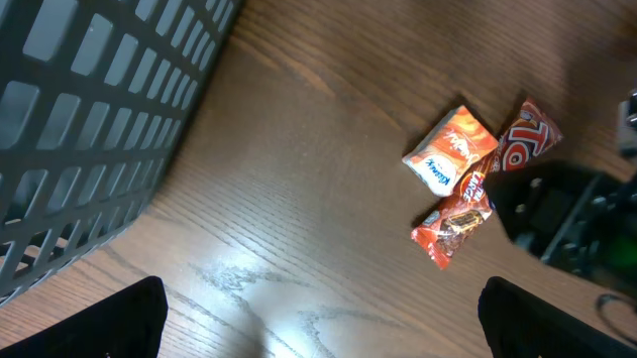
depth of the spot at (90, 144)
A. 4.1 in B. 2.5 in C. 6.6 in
C. 6.6 in
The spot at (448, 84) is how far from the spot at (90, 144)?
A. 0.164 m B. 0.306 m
B. 0.306 m
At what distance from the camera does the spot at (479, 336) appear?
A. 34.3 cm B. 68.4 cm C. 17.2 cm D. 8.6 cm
A. 34.3 cm
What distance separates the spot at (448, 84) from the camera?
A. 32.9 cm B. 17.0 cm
A. 32.9 cm
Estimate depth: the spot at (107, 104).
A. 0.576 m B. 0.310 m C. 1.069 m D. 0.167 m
D. 0.167 m
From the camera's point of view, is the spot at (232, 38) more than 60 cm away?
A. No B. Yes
A. No
